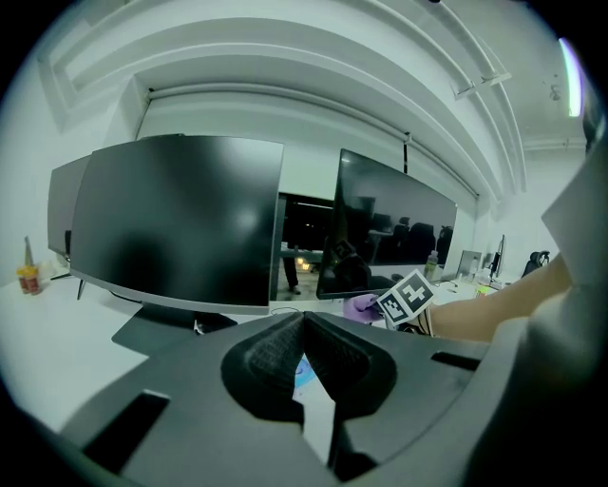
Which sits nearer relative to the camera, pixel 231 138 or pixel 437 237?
pixel 231 138

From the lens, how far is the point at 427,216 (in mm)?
412

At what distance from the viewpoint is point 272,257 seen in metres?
0.251

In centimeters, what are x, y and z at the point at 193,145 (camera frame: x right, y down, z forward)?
(-21.7, -18.8, 20.8)

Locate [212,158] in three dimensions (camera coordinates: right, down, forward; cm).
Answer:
(-17.2, -15.5, 22.1)

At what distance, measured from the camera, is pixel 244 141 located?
0.783 feet

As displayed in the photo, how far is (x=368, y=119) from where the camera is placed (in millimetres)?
733

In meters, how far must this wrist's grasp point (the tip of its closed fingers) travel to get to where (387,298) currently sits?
0.209

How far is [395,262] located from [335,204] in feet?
0.907

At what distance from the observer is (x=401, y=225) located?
0.383 meters

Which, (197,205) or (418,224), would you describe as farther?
(418,224)

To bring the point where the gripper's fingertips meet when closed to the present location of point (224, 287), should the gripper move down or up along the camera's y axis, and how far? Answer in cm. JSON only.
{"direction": "down", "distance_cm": 3.0}

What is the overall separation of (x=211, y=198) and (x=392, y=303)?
380 millimetres

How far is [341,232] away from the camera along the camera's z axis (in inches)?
13.28

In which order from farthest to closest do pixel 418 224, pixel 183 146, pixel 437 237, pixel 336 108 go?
pixel 336 108, pixel 437 237, pixel 418 224, pixel 183 146

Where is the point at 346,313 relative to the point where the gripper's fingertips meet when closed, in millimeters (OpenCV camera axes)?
(114, 156, 271)

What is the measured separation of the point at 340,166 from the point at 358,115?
2.620ft

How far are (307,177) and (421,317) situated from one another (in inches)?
28.84

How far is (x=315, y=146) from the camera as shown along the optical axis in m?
0.710

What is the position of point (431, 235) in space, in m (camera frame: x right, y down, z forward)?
(0.478, -0.020, 0.435)

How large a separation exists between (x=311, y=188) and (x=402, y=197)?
0.470m

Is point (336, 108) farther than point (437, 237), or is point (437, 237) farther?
point (336, 108)

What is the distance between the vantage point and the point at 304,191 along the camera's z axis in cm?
72.9

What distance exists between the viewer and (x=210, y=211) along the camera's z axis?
8.78 inches

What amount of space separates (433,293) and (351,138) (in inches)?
36.06

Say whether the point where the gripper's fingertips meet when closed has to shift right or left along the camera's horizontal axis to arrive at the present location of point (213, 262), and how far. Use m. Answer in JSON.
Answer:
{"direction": "left", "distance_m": 0.166}

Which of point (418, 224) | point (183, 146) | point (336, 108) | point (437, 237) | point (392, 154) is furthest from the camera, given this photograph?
point (392, 154)
